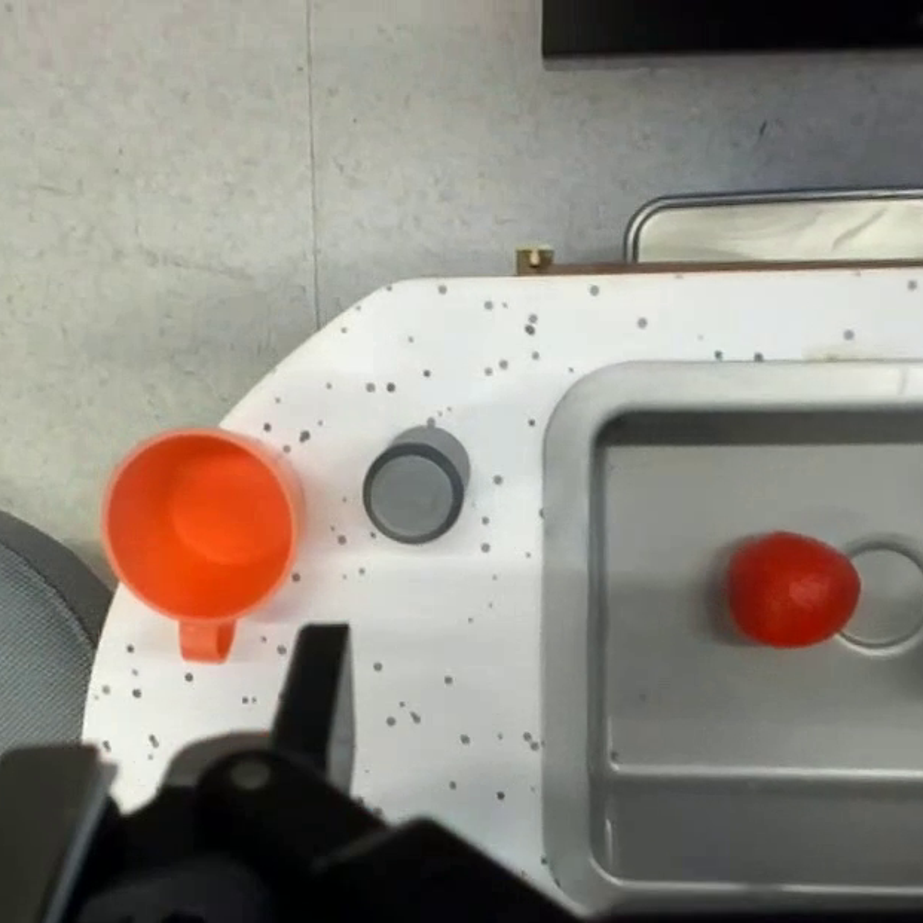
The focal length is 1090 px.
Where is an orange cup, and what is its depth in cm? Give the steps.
Pixel: (201, 520)
Edge pixels: (120, 467), (272, 593)
Span in pixels = √((272 - 120)² + (593 - 467)²) = 197 px
True span ≈ 5.9 cm
Depth = focal length × true span / span in pixels = 1090 × 5.9 / 197 = 32.6 cm
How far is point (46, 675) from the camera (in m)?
0.47
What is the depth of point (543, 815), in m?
0.35
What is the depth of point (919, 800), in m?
0.39
